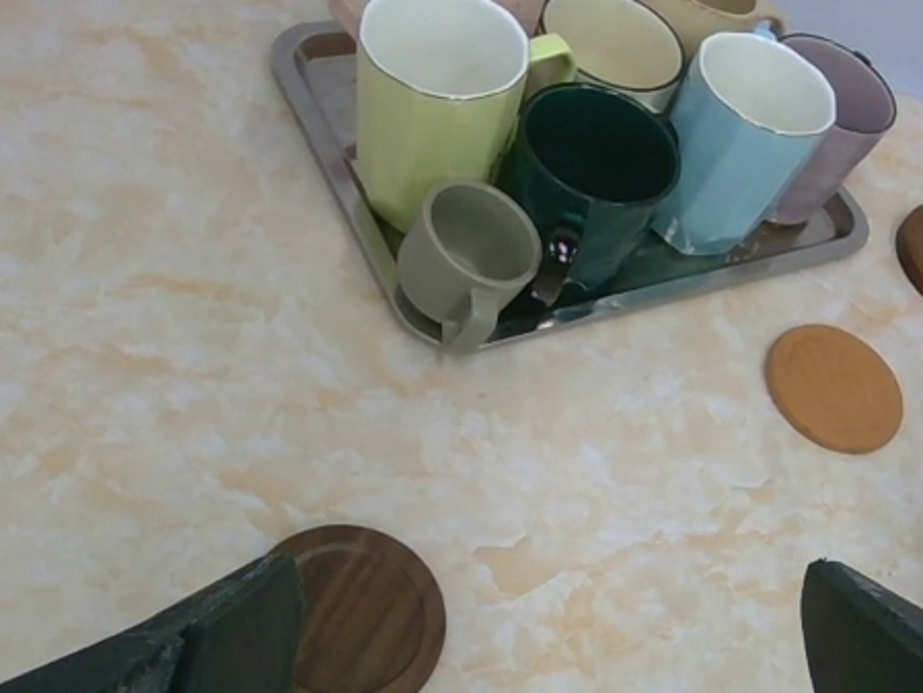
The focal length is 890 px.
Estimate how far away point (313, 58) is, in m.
0.556
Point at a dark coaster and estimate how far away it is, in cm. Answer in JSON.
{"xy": [375, 607], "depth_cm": 39.3}
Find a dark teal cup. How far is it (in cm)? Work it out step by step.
Pixel: (593, 161)
Edge pixels: (508, 151), (642, 235)
Apparent span = √((642 - 508)² + (235 - 151)²) = 158 px
Actual span ≈ 8.2 cm
Depth = focal length · actual span / apparent span = 890 · 8.2 / 158 = 46.2 cm
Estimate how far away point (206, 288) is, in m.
0.455
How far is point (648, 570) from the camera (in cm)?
44.7
